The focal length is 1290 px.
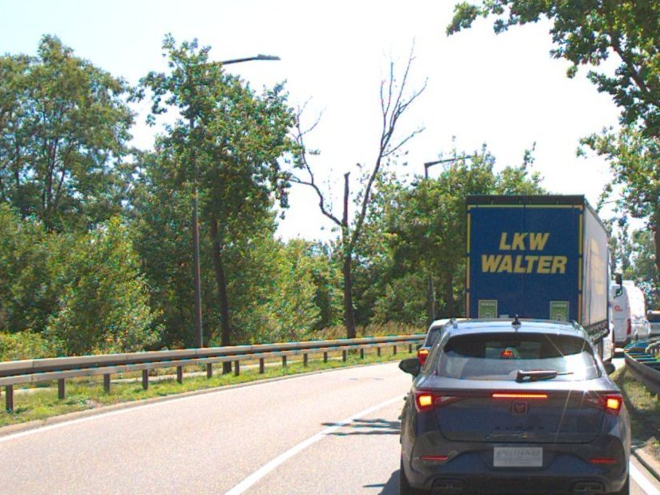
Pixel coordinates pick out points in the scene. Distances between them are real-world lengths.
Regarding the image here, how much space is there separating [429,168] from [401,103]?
1258cm

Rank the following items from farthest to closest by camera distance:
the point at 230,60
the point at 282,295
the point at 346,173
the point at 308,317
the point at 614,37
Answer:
the point at 308,317
the point at 282,295
the point at 346,173
the point at 230,60
the point at 614,37

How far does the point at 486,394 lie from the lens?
8794 mm

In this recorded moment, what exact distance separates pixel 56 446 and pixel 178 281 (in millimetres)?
31372

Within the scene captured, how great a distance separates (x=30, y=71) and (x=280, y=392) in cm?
3820

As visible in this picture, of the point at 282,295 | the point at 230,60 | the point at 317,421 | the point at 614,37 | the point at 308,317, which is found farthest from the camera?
the point at 308,317

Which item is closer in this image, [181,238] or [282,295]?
[181,238]

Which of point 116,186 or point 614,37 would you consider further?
point 116,186

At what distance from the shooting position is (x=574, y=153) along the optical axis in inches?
1120

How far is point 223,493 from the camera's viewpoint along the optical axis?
35.3 ft

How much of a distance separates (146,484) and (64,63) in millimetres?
47620

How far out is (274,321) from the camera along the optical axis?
48149 mm

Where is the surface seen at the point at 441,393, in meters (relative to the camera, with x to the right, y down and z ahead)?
(0.77, 0.96, 8.83)

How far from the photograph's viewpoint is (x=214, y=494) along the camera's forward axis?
10703 millimetres

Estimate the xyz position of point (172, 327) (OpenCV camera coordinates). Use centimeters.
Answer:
(-536, 263, 4452)

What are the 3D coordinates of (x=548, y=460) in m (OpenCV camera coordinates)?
(1.49, 1.39, 8.65)

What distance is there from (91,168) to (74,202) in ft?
7.12

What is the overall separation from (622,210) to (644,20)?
492 inches

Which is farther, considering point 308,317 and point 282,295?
point 308,317

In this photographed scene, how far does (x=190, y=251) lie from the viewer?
44.3 meters

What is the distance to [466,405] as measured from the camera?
348 inches

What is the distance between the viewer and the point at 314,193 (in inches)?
1681

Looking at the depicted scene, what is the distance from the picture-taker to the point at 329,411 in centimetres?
2009
